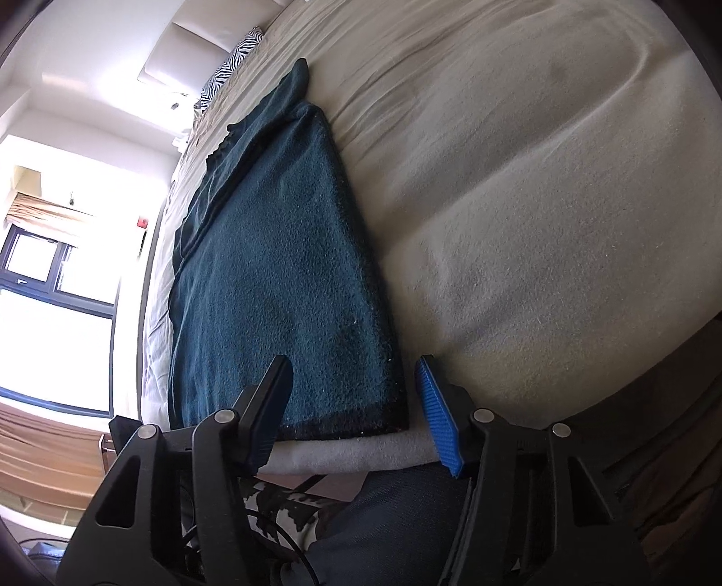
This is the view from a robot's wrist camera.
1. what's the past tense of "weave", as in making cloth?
The past tense of "weave" is "wove".
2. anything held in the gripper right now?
No, the gripper is open and isn't holding anything.
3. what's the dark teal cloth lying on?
a beige bed sheet
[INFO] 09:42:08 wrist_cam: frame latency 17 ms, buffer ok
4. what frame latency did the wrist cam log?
The logged frame latency was 17 ms.
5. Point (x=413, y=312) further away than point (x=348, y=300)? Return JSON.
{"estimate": false}
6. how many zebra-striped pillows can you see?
There is one zebra-striped pillow.
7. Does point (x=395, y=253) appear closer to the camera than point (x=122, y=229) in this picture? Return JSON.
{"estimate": true}
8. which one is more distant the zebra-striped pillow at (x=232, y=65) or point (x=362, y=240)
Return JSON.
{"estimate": "zebra-striped pillow at (x=232, y=65)"}
